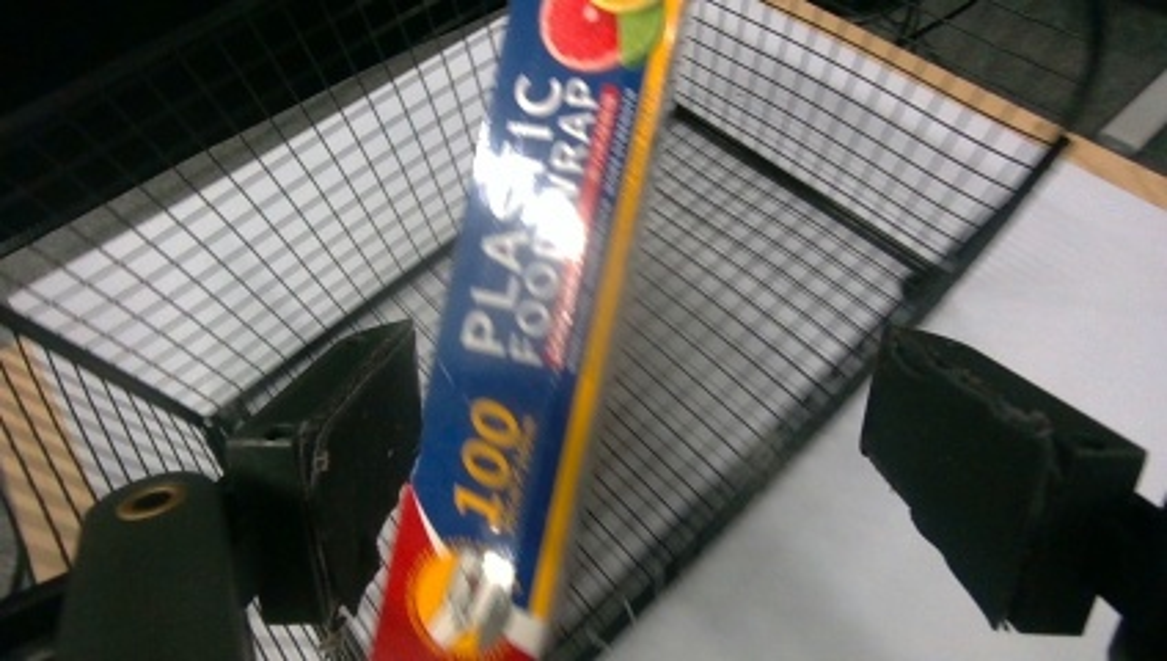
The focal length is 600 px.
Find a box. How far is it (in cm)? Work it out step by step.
Location: (551, 342)
Edge pixels: (443, 311), (610, 347)
Span in the image = sqrt((610 - 443)^2 + (347 - 311)^2) = 171 px
Physical span: about 5.1 cm
Depth = focal length * physical span / span in the image = 600 * 5.1 / 171 = 17.9 cm
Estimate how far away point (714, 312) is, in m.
0.301
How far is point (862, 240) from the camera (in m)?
0.313
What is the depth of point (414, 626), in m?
0.180
